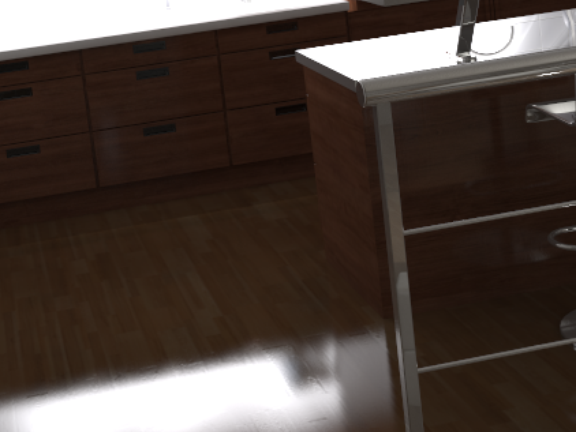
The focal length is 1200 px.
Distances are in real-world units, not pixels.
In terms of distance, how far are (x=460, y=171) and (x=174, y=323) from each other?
108 centimetres

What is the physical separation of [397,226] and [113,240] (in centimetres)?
267

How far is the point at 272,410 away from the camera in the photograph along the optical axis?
346cm

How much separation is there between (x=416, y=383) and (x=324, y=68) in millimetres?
1653

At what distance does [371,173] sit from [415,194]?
163mm

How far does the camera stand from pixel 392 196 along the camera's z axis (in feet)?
8.24

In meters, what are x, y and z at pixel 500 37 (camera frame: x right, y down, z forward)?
(0.74, -0.62, 4.20)

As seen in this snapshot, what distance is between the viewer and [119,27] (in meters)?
5.39

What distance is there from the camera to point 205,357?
3836 mm

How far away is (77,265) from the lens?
478 centimetres

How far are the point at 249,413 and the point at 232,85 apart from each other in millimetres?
2253

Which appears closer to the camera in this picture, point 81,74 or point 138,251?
point 138,251

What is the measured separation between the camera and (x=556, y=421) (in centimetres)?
328

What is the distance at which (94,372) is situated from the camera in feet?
12.5

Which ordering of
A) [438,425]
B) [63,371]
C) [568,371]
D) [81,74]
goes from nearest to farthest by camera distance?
[438,425] < [568,371] < [63,371] < [81,74]

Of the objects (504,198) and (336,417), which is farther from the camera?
(504,198)

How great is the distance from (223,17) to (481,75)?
3.03m

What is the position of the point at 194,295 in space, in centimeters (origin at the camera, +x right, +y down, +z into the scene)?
(-34, 28, 435)

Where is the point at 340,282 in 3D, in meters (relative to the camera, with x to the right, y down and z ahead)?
(0.18, 0.22, 4.34)

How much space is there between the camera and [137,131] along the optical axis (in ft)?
17.5

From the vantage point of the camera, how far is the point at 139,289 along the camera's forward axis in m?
4.45

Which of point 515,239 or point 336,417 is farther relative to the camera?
point 515,239

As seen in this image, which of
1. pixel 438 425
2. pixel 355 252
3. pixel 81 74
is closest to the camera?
pixel 438 425
